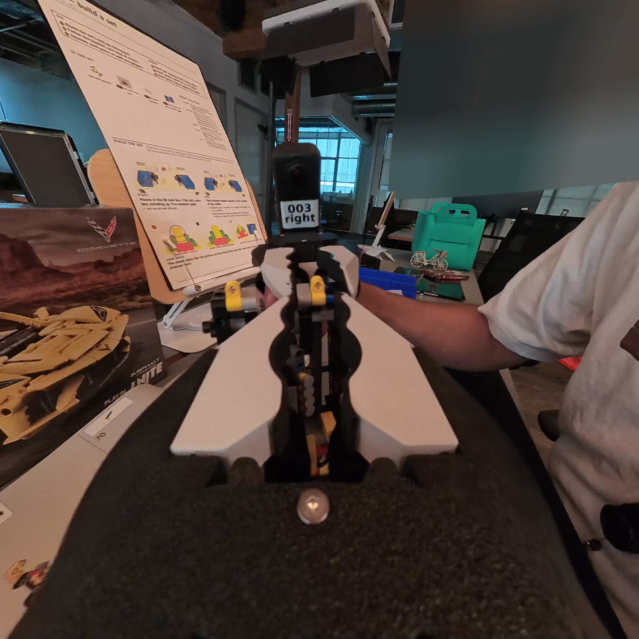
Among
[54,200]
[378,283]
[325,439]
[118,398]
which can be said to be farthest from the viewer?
[54,200]

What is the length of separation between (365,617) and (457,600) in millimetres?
14

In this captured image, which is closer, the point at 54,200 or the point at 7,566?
the point at 7,566

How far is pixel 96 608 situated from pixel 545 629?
64 millimetres

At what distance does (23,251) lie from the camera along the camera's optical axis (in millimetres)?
257

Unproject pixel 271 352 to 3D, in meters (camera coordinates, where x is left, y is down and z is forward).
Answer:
(0.017, 0.011, 0.092)

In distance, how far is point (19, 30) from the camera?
9.085ft

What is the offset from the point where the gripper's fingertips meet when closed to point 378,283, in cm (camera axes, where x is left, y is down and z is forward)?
(-18.6, -10.0, 69.1)

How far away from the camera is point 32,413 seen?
0.284 meters

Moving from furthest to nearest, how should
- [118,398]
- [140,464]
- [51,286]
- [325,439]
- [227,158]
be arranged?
1. [227,158]
2. [118,398]
3. [51,286]
4. [325,439]
5. [140,464]

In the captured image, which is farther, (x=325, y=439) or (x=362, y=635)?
(x=325, y=439)

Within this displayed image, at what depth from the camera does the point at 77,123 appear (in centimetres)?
289.9

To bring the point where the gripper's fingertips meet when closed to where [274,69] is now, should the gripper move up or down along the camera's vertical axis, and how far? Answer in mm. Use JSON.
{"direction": "up", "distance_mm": 665}

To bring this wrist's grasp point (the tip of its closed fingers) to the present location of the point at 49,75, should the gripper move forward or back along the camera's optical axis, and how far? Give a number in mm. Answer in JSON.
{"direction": "forward", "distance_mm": 2543}

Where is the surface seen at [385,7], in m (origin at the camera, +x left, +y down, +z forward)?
(-0.692, -3.286, 2.823)

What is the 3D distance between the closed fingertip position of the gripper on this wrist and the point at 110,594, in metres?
0.129

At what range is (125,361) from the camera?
37.3cm

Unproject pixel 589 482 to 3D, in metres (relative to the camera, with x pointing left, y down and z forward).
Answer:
(-0.263, 0.158, 0.261)

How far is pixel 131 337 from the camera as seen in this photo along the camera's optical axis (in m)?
0.376

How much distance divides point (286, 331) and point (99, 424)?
1.187 ft

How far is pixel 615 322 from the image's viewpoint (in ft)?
0.816

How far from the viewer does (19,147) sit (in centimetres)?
96.8

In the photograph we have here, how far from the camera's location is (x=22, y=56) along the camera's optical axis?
2615mm

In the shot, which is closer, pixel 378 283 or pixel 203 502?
pixel 203 502

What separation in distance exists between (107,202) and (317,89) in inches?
30.46

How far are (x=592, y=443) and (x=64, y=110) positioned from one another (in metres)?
4.522
